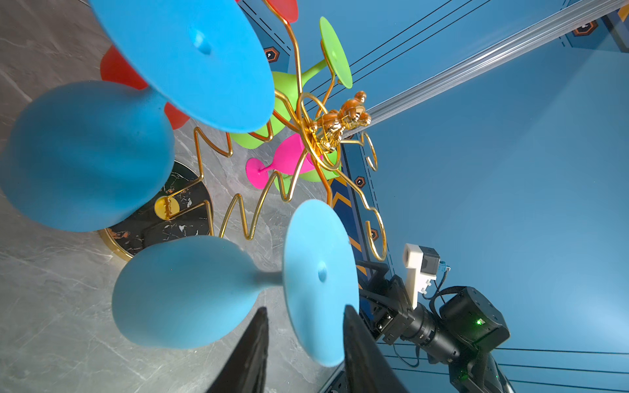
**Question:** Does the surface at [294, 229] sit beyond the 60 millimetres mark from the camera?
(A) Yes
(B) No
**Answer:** (A)

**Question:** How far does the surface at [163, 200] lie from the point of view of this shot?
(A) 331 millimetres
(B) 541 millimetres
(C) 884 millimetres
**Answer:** (A)

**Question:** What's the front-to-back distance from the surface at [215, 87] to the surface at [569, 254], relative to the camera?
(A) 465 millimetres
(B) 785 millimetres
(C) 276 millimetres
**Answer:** (A)

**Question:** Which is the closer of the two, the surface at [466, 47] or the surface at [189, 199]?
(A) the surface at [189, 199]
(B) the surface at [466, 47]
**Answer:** (A)

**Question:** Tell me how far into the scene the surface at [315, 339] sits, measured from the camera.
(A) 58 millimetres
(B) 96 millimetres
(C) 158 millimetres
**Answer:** (B)

